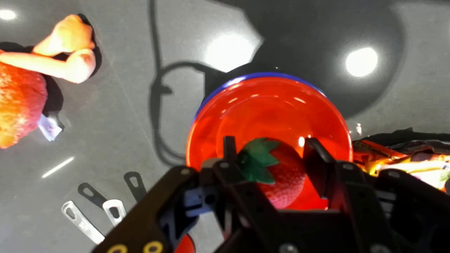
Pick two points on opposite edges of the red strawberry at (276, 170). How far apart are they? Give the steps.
Real size ~ 4.5 cm
Opposite edges: (247, 143), (300, 192)
Size in the image = sqrt((300 - 247)**2 + (192 - 143)**2) = 72 px
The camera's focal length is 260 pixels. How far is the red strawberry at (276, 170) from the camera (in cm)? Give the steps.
Distance from the camera = focal length * real size / size in the image = 260 * 4.5 / 72 = 16.2 cm
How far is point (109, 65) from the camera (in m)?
0.27
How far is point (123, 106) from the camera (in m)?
0.28
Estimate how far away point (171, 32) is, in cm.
25.0
